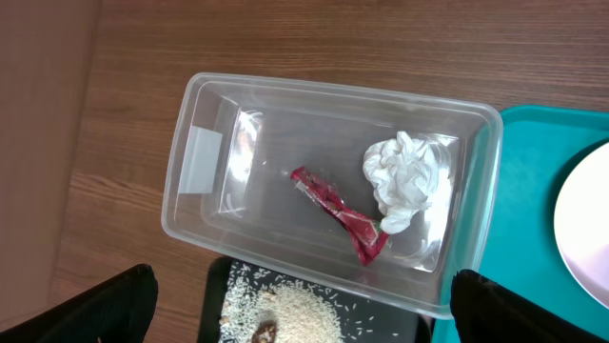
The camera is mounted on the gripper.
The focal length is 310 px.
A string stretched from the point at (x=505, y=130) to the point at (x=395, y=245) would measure 7.0 inches.
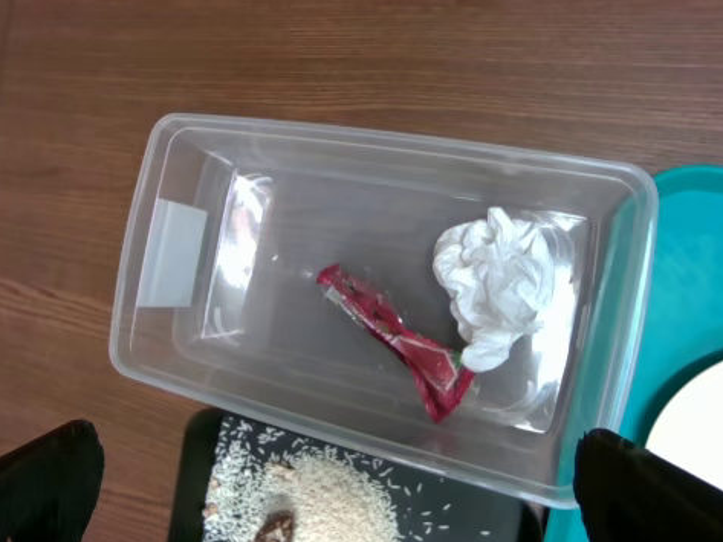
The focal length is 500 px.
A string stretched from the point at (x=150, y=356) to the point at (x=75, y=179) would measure 9.5 inches.
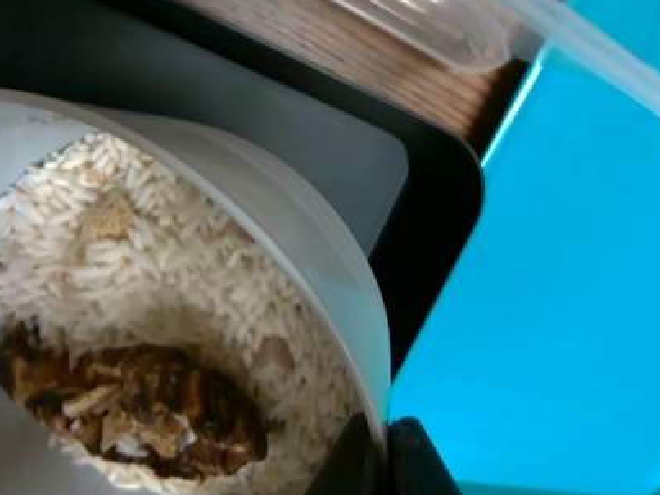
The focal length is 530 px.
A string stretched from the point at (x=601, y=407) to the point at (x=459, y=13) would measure 9.6 inches.
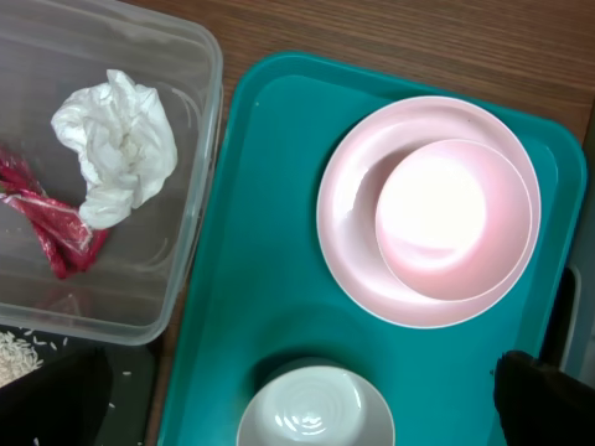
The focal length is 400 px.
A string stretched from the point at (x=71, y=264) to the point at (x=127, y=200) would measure 2.8 inches.
